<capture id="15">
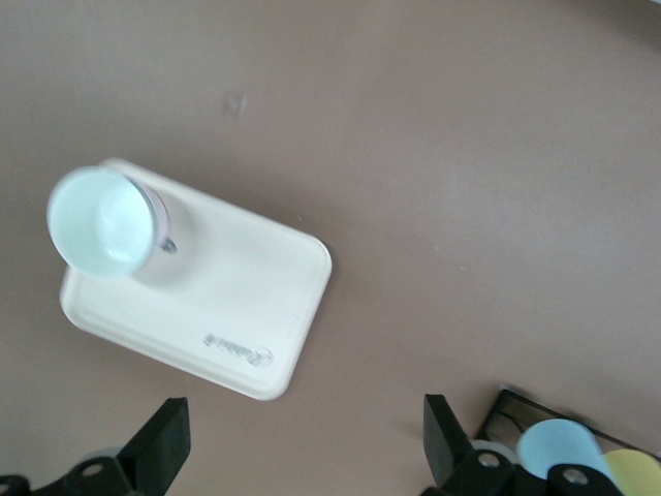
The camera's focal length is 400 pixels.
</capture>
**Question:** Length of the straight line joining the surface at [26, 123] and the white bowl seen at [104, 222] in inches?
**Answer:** 6.2 inches

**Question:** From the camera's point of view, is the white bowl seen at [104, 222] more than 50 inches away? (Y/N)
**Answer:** N

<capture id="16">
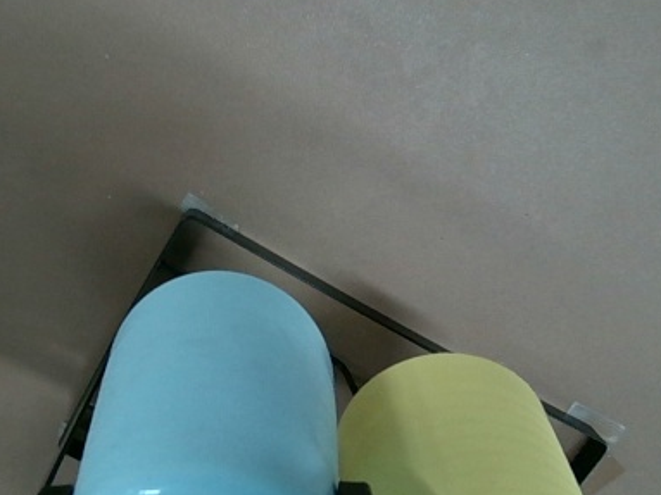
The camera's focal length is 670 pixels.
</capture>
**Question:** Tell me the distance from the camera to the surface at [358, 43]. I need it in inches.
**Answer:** 11.0 inches

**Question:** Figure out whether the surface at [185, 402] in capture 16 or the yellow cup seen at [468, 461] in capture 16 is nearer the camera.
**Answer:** the surface at [185, 402] in capture 16

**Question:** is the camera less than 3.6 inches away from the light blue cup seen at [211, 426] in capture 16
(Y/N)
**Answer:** N

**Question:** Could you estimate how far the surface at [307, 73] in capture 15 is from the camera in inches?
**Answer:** 17.8 inches

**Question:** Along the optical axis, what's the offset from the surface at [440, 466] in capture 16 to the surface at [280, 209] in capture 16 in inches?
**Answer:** 3.8 inches

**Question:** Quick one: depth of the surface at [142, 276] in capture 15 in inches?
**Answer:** 19.9 inches

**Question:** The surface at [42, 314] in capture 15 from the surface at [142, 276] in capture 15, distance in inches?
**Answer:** 6.0 inches

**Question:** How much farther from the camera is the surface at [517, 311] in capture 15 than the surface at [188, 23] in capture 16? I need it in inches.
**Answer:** 8.1 inches

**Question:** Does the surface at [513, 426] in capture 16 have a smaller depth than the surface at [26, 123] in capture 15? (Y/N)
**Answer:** Y

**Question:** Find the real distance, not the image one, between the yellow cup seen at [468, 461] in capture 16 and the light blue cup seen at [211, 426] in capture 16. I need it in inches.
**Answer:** 3.7 inches

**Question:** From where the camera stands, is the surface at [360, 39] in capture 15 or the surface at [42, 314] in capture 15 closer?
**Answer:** the surface at [360, 39] in capture 15

